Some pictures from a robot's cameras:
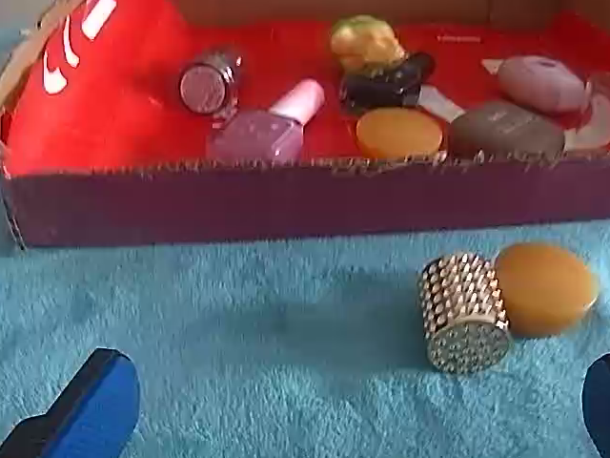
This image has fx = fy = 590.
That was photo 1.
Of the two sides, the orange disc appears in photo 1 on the right.
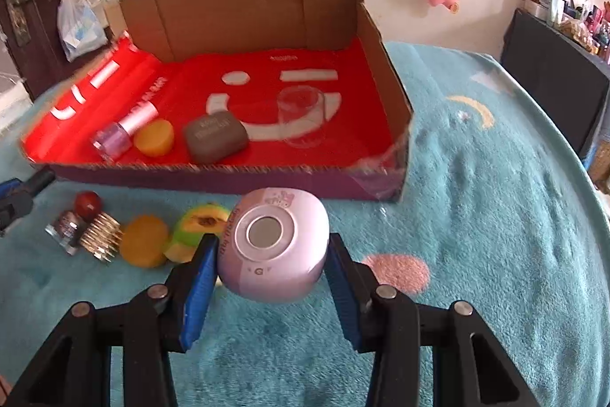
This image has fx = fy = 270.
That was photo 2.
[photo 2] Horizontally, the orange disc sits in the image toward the left.
